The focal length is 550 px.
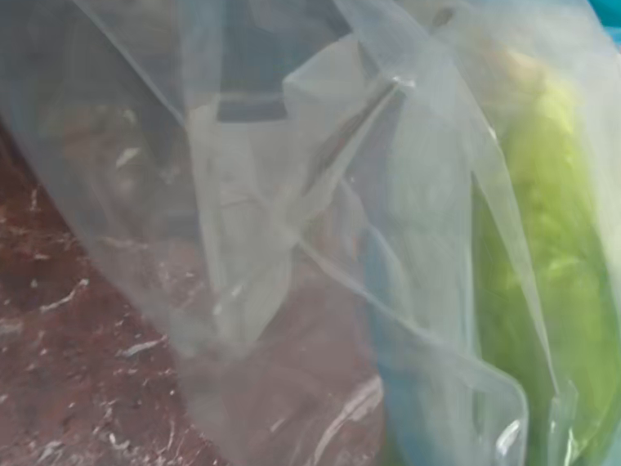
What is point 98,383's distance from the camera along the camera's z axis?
0.232m

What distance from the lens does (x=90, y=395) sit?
0.230m

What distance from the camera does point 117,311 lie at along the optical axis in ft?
0.772

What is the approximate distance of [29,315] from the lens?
0.216 meters

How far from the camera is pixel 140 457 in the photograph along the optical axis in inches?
9.63

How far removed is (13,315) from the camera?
213 millimetres

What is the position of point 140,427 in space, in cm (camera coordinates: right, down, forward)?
(-5.9, 6.7, 24.4)

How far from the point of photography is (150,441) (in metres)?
0.247

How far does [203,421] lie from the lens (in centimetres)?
26.2

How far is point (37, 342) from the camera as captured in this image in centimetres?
21.9
